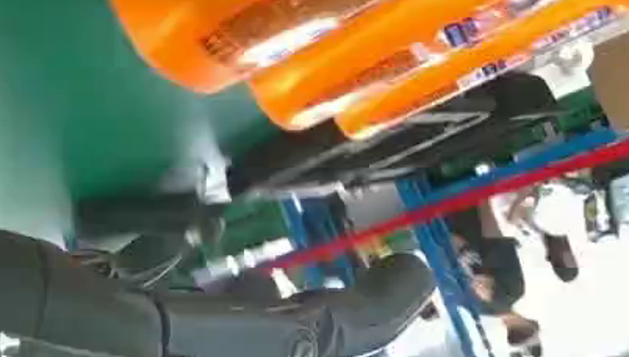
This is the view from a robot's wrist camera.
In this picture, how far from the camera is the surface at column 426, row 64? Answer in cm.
That's 36.7 cm.
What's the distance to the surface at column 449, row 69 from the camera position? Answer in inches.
It's roughly 17.1 in from the lens.
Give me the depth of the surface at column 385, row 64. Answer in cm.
Its depth is about 34.8 cm.
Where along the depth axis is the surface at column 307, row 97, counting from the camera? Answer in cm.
About 35.4 cm.
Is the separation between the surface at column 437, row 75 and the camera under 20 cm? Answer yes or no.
No.
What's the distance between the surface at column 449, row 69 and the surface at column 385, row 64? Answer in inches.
Just about 3.9 in.
